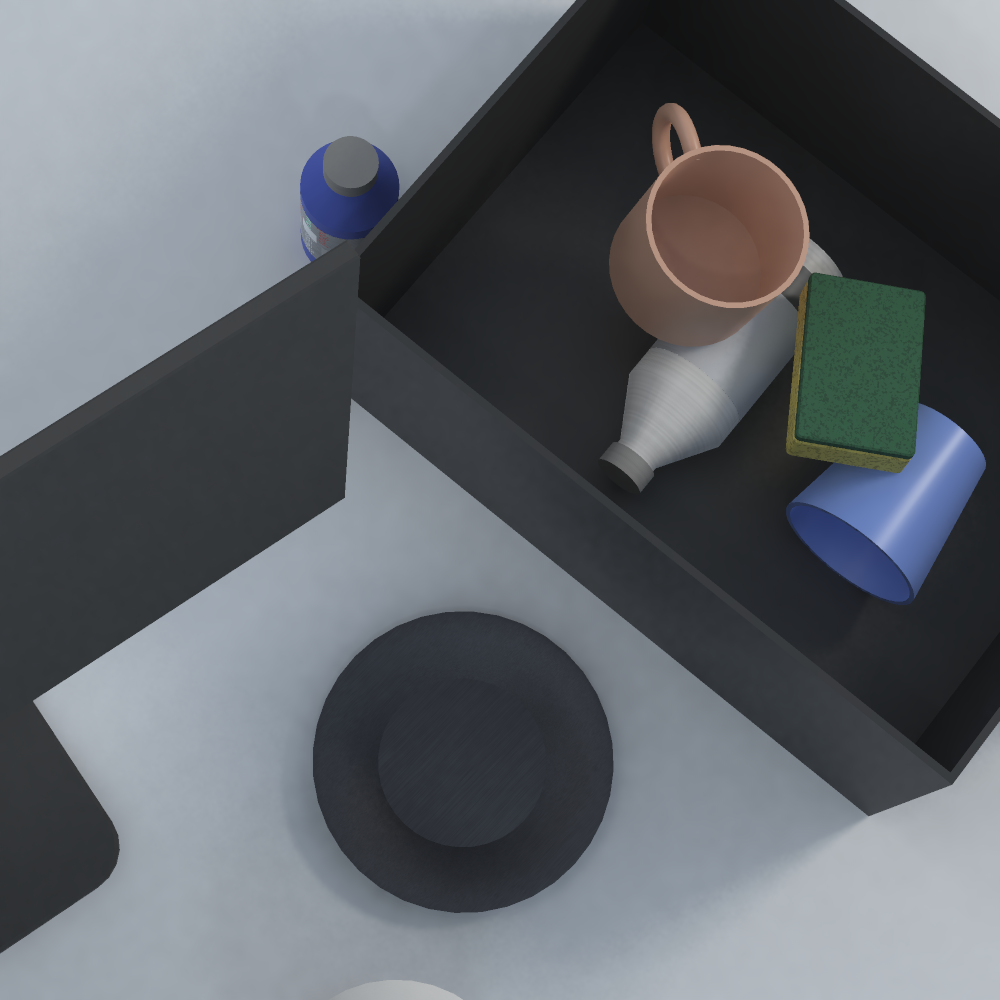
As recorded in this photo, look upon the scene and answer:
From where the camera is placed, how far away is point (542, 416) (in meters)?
1.30

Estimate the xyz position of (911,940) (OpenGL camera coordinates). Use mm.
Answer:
(230, -246, -1253)

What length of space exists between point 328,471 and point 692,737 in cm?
31.6

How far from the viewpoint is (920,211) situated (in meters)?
1.32

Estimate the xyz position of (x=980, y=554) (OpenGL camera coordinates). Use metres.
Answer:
(0.279, -0.032, -1.304)

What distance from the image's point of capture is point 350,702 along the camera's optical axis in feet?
4.08

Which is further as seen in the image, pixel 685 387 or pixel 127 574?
pixel 685 387

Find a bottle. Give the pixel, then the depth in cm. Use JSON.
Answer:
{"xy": [344, 194], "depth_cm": 121.7}

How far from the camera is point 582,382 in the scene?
130.8cm

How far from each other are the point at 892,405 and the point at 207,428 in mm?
479

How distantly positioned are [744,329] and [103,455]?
535 mm

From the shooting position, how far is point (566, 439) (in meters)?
1.30

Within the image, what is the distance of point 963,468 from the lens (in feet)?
4.07

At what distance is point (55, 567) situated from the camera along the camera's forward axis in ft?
2.96

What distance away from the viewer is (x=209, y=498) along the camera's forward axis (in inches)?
37.91

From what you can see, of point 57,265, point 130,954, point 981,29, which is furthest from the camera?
point 981,29

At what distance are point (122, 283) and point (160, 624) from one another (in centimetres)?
20.2

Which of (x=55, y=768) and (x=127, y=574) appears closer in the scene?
(x=127, y=574)

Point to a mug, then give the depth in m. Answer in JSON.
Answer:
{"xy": [706, 239], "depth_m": 1.255}
